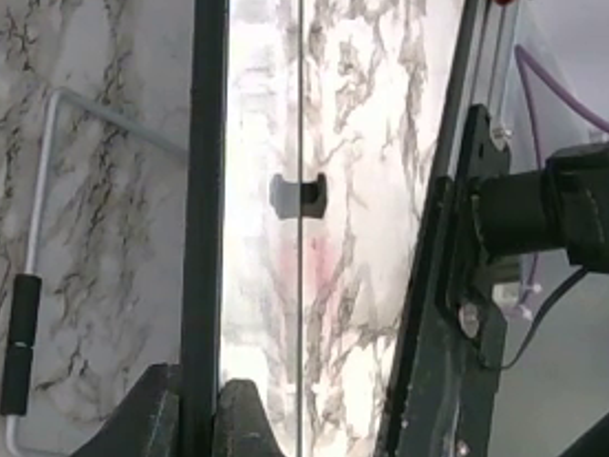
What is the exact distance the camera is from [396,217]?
23.49 inches

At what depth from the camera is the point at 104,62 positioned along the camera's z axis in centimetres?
38.3

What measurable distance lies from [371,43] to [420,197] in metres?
0.114

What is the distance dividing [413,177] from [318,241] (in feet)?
0.468

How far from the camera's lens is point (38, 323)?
329 millimetres

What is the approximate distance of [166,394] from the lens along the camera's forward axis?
0.132 meters

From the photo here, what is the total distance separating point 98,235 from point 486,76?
0.494m

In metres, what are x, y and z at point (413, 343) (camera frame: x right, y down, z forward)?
(0.072, 0.077, 0.580)

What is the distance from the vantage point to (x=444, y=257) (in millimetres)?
633

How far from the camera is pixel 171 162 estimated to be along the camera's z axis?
409 mm

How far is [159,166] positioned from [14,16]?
0.311ft

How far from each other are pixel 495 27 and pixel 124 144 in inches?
20.21

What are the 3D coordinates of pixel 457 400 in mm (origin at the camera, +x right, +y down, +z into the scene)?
(109, 124, 625)

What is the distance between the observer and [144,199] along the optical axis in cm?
39.1

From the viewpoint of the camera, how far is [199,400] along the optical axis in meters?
0.135

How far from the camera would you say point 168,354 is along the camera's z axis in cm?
38.8

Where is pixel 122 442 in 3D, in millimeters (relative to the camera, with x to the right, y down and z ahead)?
(-24, 28, 108)

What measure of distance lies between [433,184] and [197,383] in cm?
53.2
